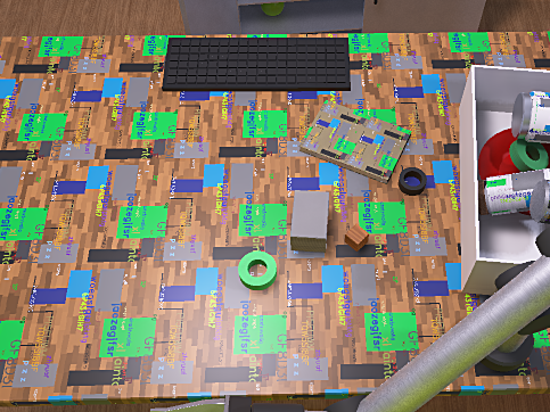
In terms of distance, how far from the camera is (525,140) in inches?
45.41

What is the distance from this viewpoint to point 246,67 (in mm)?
1330

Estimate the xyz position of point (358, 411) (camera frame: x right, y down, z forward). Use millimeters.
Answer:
(109, 270, 894)

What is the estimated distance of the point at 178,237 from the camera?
116.6 cm

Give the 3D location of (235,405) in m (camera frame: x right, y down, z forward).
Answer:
(-0.053, 0.270, 0.934)

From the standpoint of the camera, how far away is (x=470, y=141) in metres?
1.12

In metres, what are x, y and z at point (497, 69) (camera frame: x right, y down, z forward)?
(0.387, -0.237, 1.170)

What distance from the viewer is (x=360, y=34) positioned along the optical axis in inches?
54.44

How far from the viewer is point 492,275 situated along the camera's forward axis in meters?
1.02

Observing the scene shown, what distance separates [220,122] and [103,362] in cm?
47.9

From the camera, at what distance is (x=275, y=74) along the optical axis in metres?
1.32

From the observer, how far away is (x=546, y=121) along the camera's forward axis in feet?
3.63

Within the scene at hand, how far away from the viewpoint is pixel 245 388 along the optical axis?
103.0cm
